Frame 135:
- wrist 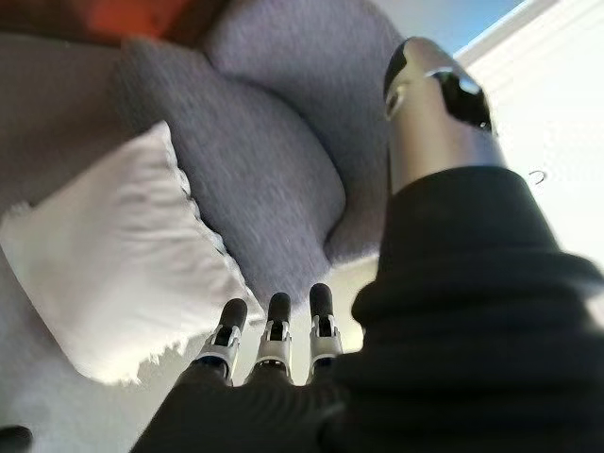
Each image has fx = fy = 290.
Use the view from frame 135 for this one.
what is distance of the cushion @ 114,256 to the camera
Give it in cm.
45.9 cm.
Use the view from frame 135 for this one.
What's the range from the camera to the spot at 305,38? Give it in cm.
77.5 cm.
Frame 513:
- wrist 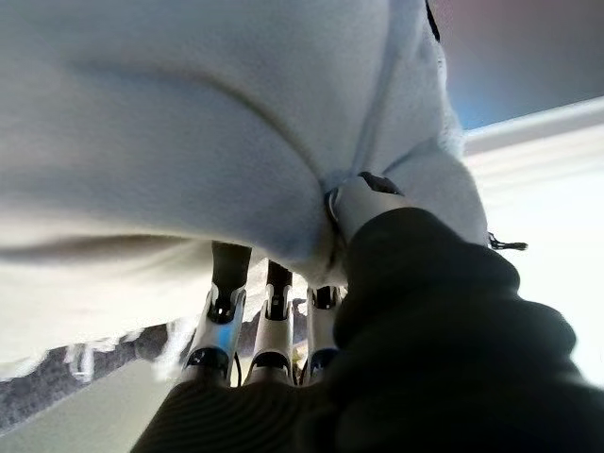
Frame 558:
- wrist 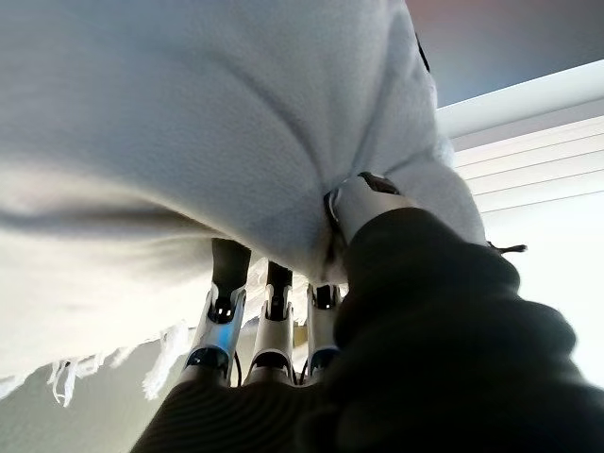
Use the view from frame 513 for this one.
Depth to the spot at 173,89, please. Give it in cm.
7.0 cm.
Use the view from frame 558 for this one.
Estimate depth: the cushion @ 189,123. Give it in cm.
7.2 cm.
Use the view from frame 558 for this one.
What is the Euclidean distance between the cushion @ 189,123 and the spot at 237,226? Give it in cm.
2.8 cm.
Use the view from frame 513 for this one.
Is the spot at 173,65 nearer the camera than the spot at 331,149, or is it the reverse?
The spot at 173,65.
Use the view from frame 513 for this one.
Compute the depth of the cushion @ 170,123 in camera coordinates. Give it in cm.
7.1 cm.
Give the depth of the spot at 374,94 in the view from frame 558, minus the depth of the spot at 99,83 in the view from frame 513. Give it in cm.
3.1 cm.
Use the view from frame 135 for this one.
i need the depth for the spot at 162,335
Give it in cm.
49.1 cm.
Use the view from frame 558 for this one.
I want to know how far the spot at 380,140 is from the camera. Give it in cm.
10.1 cm.
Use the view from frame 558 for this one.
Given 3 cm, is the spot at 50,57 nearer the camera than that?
No.
